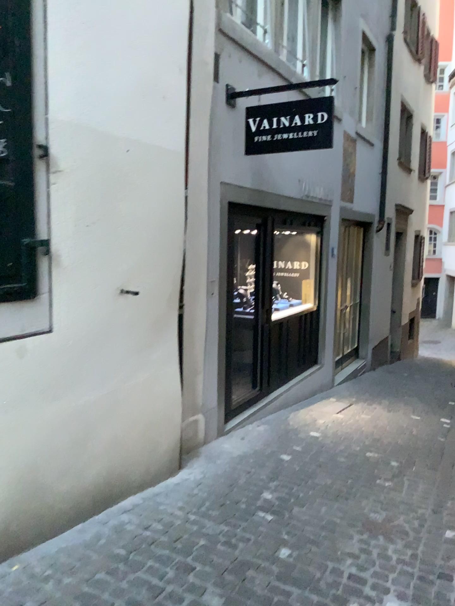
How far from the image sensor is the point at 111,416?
284 cm

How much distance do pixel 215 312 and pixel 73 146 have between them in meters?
2.17

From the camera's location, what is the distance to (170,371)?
132 inches

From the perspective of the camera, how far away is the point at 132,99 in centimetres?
275

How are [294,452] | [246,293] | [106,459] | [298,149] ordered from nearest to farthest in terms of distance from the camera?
1. [106,459]
2. [298,149]
3. [294,452]
4. [246,293]

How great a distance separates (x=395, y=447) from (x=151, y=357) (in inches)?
112

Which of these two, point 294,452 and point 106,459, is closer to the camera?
point 106,459

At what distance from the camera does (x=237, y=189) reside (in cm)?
451

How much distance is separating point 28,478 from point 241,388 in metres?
2.85

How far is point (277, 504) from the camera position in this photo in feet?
10.5

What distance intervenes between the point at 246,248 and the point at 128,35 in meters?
2.50

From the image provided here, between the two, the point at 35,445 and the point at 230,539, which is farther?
the point at 230,539

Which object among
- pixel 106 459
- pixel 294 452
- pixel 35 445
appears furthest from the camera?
pixel 294 452

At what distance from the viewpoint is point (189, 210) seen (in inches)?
149

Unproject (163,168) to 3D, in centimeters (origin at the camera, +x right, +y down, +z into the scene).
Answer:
(-38, -77, 306)

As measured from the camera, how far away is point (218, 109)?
4.19m

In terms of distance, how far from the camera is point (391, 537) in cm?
295

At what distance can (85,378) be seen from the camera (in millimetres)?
2627

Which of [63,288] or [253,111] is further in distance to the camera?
[253,111]

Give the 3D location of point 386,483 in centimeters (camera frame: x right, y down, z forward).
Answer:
(121, 141, 384)

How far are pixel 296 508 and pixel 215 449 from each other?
1193 millimetres

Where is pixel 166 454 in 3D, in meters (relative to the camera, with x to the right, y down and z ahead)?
(-0.41, 1.06, 3.41)

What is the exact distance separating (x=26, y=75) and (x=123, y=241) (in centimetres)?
94
